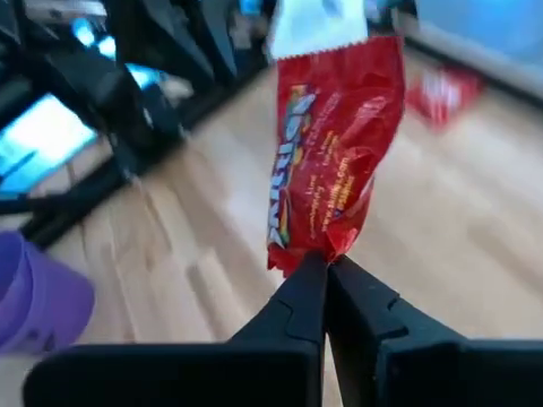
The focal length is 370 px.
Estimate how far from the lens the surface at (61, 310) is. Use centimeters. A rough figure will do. 45 cm
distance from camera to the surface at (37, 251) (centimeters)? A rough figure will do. 45 cm
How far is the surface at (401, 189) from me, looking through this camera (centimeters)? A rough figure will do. 39 cm
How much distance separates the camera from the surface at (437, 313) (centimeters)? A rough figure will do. 31 cm
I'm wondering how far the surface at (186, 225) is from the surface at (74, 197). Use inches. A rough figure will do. 8 in
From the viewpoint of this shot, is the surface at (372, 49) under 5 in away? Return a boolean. true
